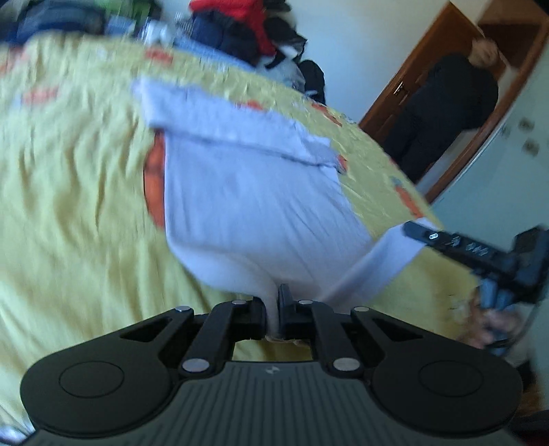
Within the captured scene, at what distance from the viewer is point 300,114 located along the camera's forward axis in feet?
2.171

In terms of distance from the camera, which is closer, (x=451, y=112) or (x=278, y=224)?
(x=278, y=224)

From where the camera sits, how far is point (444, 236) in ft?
0.739

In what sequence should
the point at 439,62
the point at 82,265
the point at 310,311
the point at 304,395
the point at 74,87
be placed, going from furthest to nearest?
the point at 439,62
the point at 74,87
the point at 82,265
the point at 310,311
the point at 304,395

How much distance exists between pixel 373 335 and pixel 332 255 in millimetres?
222

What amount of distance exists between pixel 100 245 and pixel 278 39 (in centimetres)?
187.4

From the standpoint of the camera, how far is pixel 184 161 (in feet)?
0.904

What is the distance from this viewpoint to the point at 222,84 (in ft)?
1.787

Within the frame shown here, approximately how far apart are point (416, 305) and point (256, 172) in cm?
29.6

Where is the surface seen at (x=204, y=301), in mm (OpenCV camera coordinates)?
(-49, 54, 180)

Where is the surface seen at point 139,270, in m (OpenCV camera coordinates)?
(-0.097, 0.031, 0.170)

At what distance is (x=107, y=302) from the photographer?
0.465ft

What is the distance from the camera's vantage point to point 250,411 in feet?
0.147

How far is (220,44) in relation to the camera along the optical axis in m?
1.265

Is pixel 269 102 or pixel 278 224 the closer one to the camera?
pixel 278 224

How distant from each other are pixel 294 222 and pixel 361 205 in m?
0.199

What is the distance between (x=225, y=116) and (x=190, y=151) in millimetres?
144

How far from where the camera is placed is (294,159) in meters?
0.417

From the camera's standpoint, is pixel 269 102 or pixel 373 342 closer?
pixel 373 342

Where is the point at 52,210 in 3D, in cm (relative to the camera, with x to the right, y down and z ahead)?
(-18.0, -1.5, 15.3)

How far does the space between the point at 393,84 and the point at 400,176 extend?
66.65 inches

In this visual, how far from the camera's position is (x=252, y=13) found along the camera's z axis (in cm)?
119.1

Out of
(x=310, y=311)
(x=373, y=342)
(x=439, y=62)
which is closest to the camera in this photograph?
(x=373, y=342)
